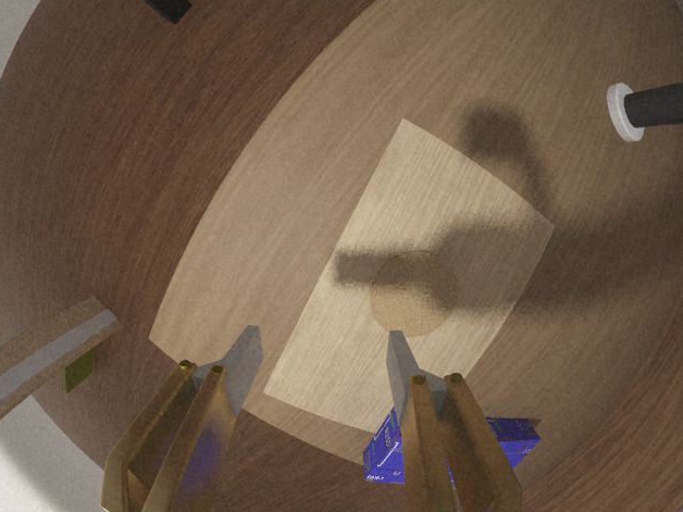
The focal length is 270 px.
Question: Between the coaster near x=413, y=294 and the surface at x=127, y=301, what's closest to the camera?
Answer: the coaster near x=413, y=294

Question: The surface at x=470, y=5 and the surface at x=143, y=202: which is further from the camera?
Answer: the surface at x=143, y=202

Question: which is nearer, the surface at x=164, y=78 or the surface at x=505, y=253
Answer: the surface at x=505, y=253

Question: At what distance from the camera does the surface at x=273, y=112 appear?
Answer: 223 millimeters

Question: Give me the depth of the surface at x=564, y=260.
Answer: 249 millimeters

